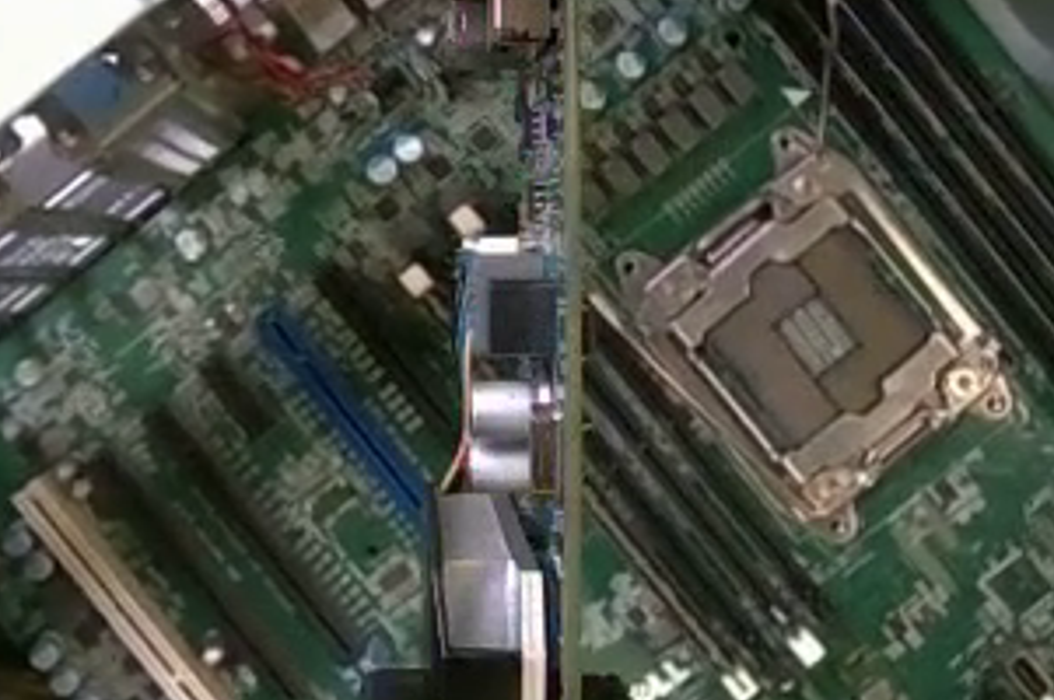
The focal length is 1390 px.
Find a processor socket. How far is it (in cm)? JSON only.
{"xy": [803, 327], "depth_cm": 38.6}
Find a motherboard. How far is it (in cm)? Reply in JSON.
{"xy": [943, 484], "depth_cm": 38.7}
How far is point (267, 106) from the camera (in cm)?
38.6
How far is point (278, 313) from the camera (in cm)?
38.3
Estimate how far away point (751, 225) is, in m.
0.384
